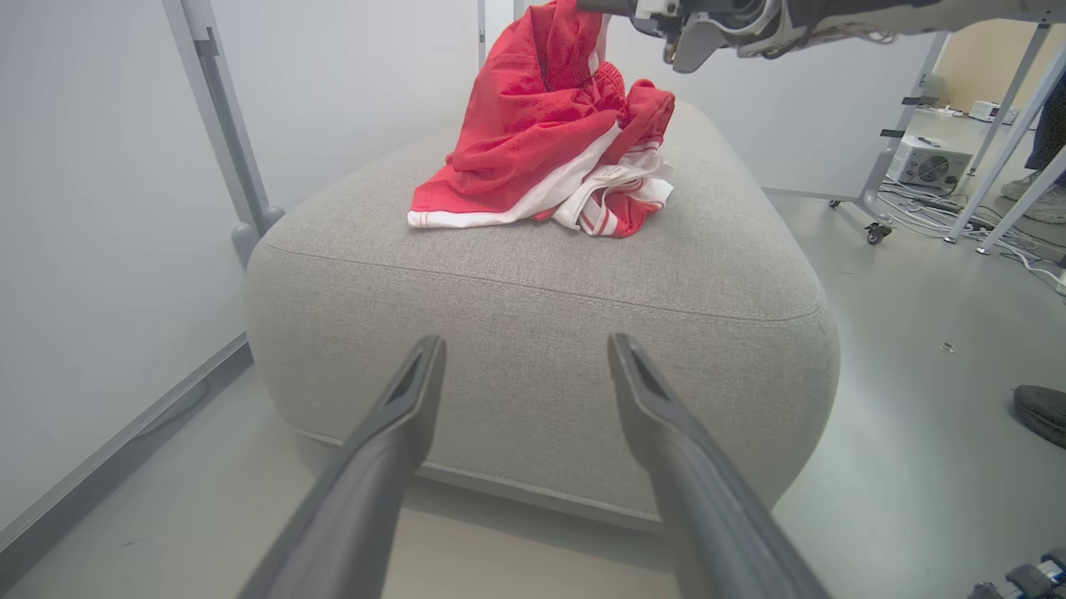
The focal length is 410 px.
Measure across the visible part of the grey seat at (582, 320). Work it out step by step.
Actual span ≈ 52.2 cm
Endpoints: (253, 352), (823, 297)
Span in the image = √((823 − 253)² + (352 − 297)²) = 573 px
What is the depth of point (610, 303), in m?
0.308
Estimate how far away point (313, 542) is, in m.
0.058
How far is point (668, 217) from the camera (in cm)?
36.4
